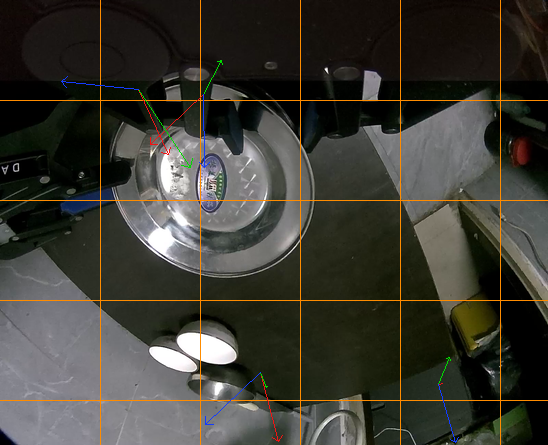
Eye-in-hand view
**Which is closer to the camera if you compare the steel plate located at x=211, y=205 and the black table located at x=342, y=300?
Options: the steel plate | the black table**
the steel plate

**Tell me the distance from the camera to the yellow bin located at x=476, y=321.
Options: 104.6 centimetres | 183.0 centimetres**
104.6 centimetres

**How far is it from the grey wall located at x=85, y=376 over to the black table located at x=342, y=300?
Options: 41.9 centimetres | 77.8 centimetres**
41.9 centimetres

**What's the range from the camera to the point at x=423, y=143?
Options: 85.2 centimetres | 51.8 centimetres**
85.2 centimetres

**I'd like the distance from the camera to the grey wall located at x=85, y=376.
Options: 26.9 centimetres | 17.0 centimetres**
26.9 centimetres

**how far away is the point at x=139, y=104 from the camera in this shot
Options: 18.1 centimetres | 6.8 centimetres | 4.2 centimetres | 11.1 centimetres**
6.8 centimetres

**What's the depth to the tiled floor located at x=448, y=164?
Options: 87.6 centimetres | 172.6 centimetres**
87.6 centimetres

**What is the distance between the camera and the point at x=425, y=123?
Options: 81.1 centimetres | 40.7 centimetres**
81.1 centimetres

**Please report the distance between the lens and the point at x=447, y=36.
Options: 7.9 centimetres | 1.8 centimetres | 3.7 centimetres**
3.7 centimetres

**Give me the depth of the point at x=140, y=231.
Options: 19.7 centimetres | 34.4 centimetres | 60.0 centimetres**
19.7 centimetres

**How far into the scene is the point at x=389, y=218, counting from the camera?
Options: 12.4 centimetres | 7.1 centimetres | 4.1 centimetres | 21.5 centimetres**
21.5 centimetres

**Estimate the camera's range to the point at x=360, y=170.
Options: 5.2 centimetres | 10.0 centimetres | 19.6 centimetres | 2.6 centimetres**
19.6 centimetres

